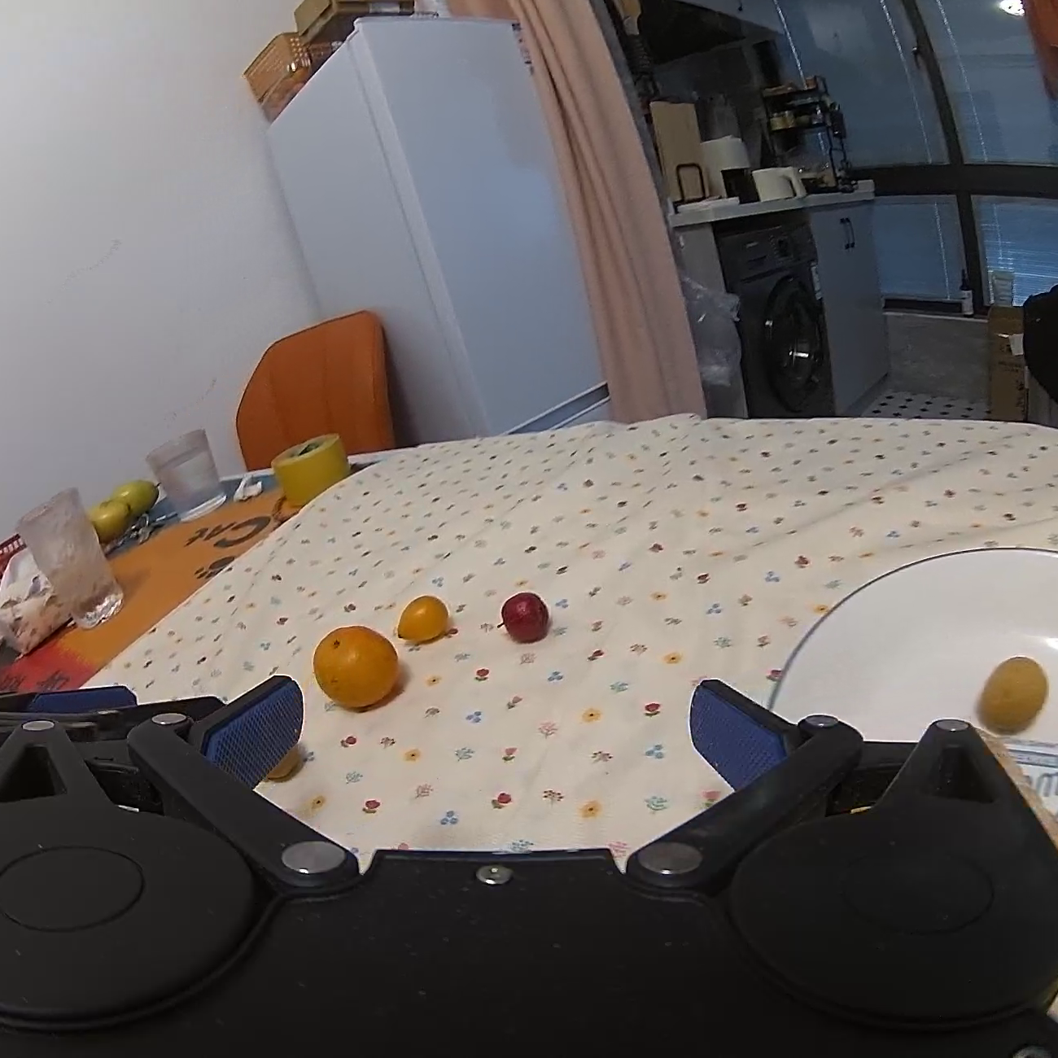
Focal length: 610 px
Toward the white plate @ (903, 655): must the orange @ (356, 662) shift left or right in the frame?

right

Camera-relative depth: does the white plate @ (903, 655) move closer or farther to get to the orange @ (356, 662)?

farther

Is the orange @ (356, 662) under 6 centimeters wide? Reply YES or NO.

YES

